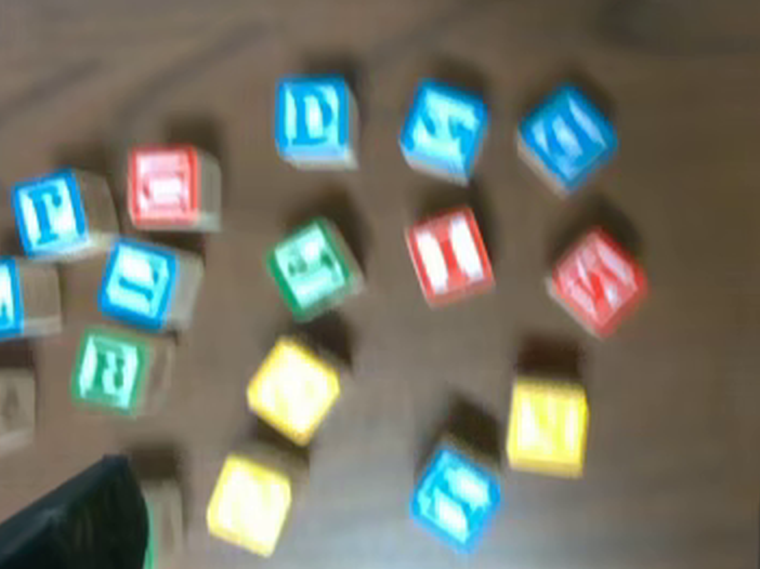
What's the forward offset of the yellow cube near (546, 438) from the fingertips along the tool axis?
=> Approx. 6.2 inches
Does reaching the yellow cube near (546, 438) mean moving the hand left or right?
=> Right
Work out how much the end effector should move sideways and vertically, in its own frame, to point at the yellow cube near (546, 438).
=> Right 1.7 inches, down 4.7 inches
